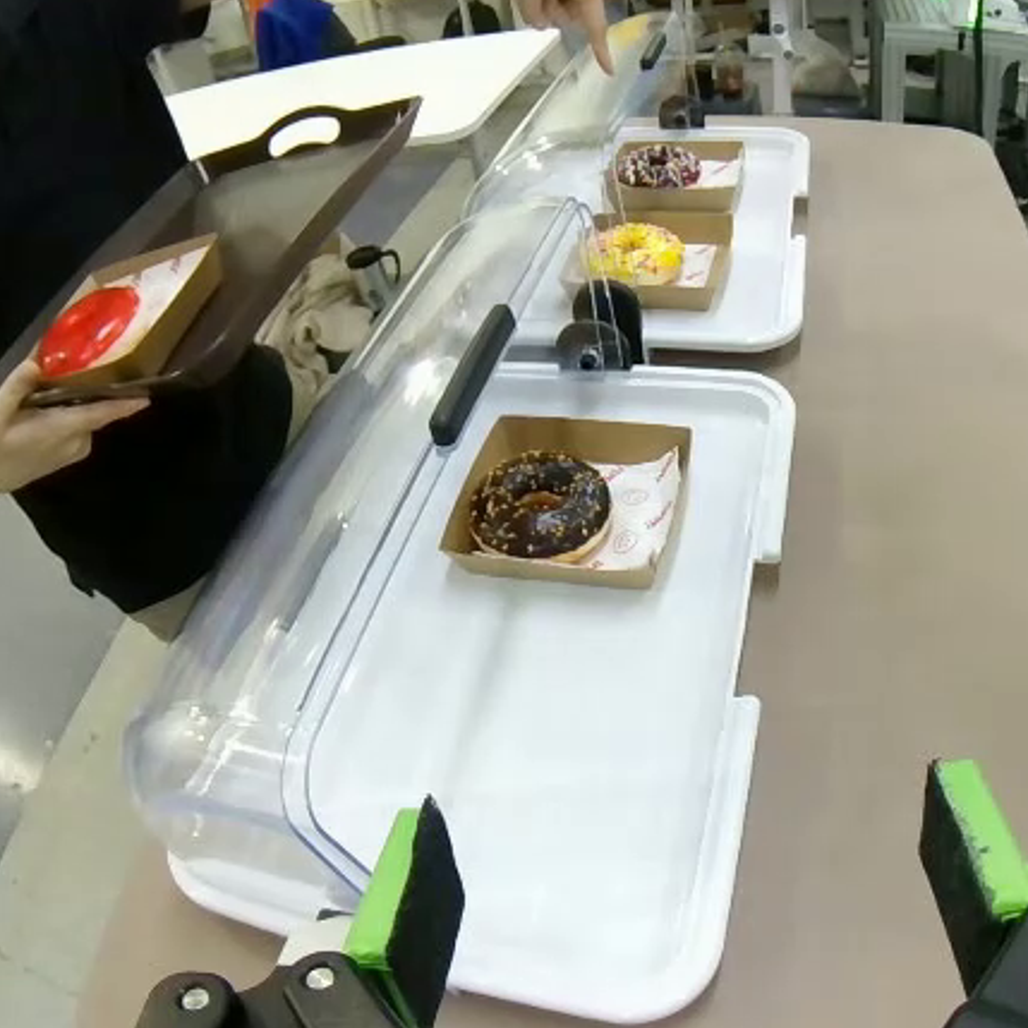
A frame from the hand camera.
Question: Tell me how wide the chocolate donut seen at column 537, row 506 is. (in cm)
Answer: roughly 9.2 centimeters

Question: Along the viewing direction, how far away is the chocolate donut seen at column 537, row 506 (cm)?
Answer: roughly 55.8 centimeters

